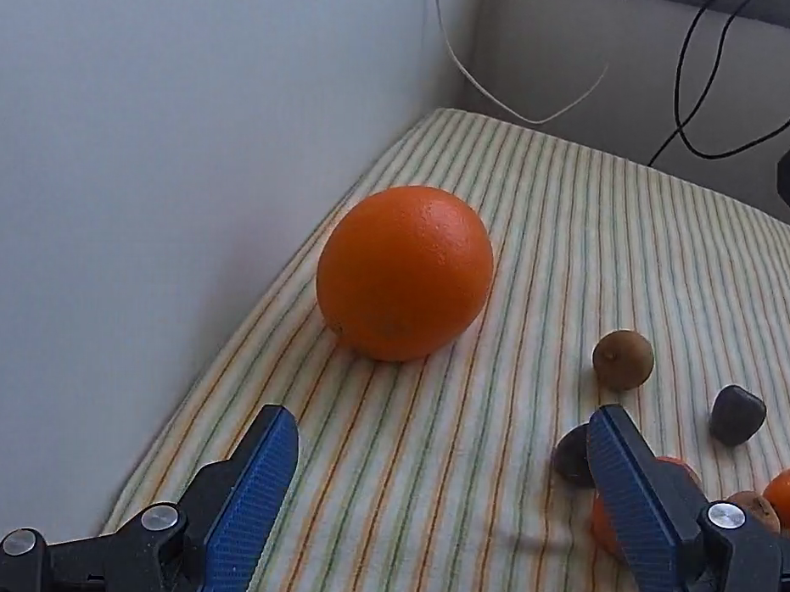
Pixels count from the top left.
Q1. Compared with the small brown round fruit near (624, 358), which side edge of the frame is the large orange near (403, 270) farther from, left or right?
A1. right

Q2. In a smallest-to-largest lineup, would putting the large orange near (403, 270) before the small brown round fruit near (624, 358) be a mistake?
A2. yes

Q3. For an observer opposite the camera and looking at it, does the large orange near (403, 270) appear to the left of the small brown round fruit near (624, 358)?
A3. no

Q4. Which would be harder to squeeze onto a nearly full shelf, the large orange near (403, 270) or the small brown round fruit near (624, 358)?
A4. the large orange

